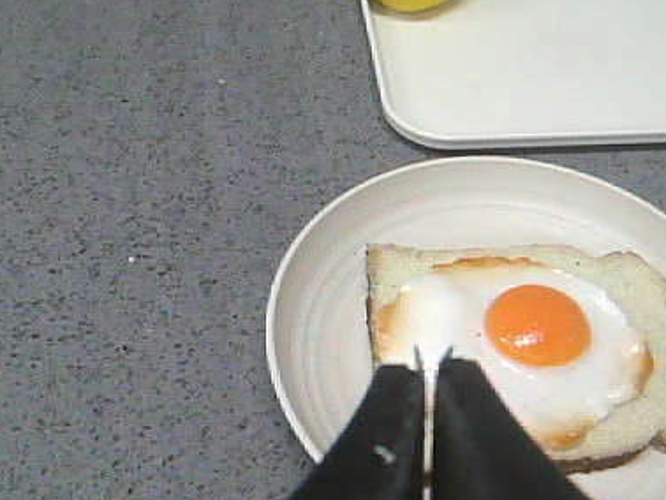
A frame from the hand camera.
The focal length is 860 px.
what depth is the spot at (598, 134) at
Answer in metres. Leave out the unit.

0.438

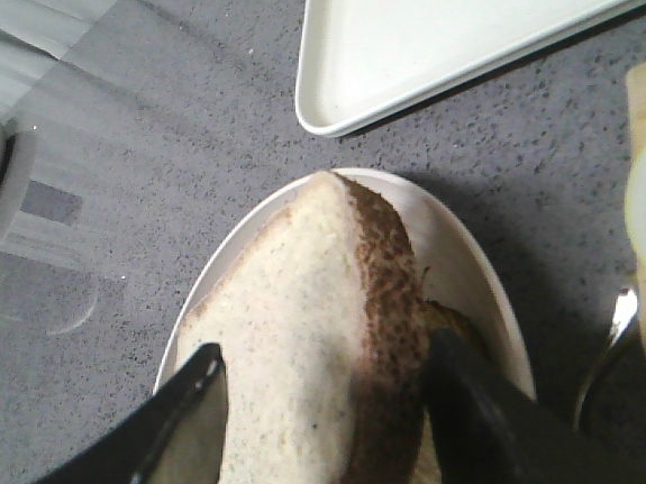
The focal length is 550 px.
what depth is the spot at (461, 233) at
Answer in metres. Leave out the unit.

0.166

